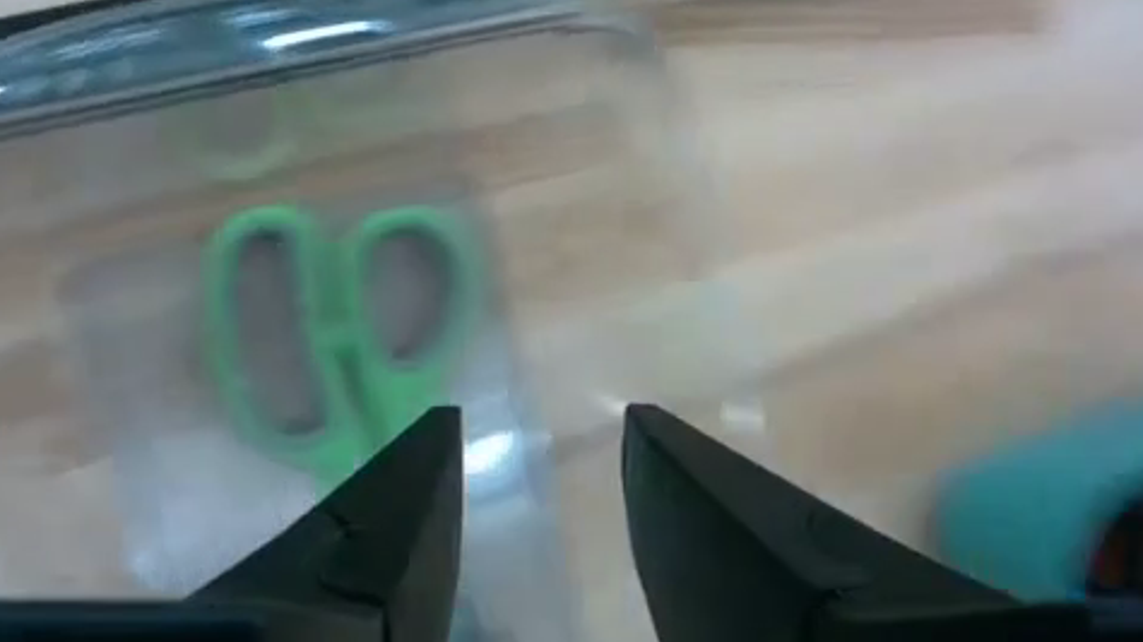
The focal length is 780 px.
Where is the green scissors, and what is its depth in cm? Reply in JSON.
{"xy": [381, 385], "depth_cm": 23.3}
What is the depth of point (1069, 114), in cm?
28.1
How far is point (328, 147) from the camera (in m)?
0.227
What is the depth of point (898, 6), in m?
0.264
